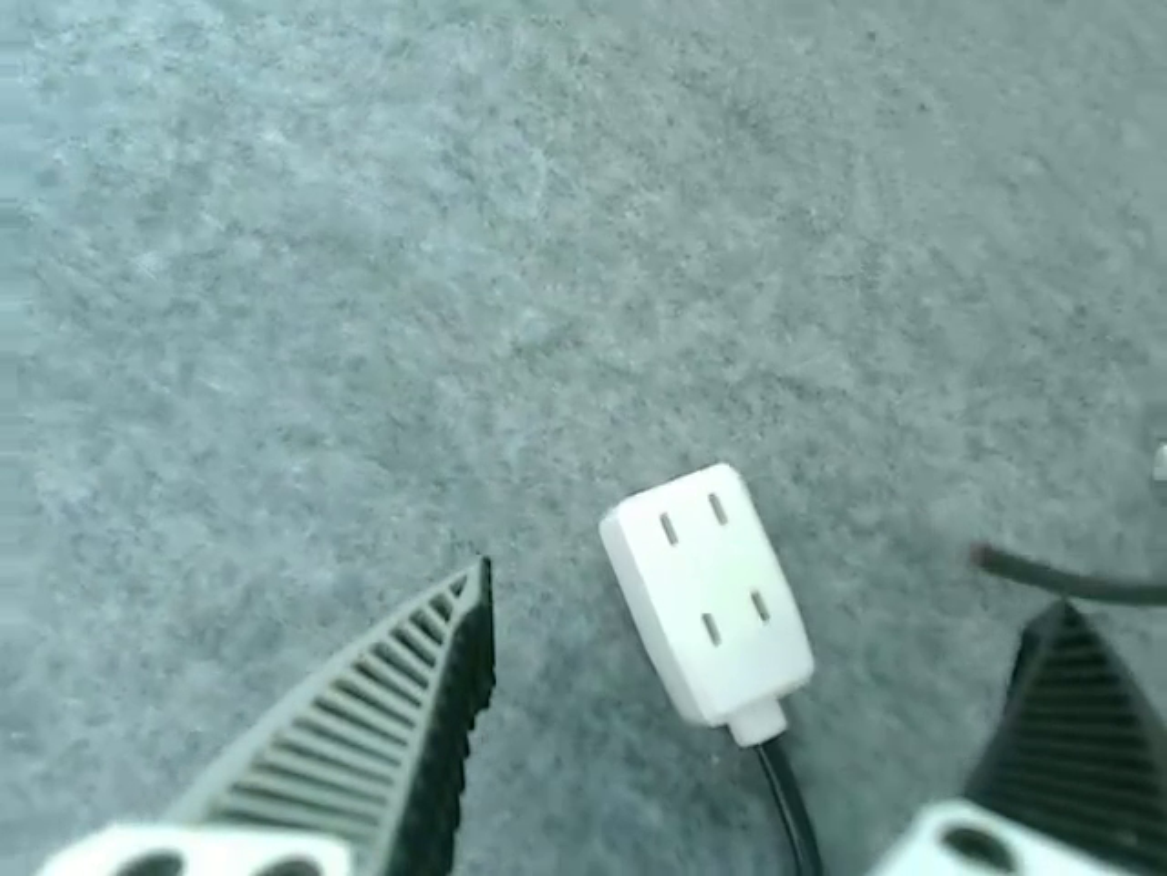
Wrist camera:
(1) Judging by the image, how wide do you think the white multi-outlet block at (695, 561) is?
Solution: 1.0 inches.
(2) How long is the white multi-outlet block at (695, 561)?
Solution: 1.9 inches.
(3) For this image, determine the depth of the white multi-outlet block at (695, 561).
Solution: 5.6 inches.
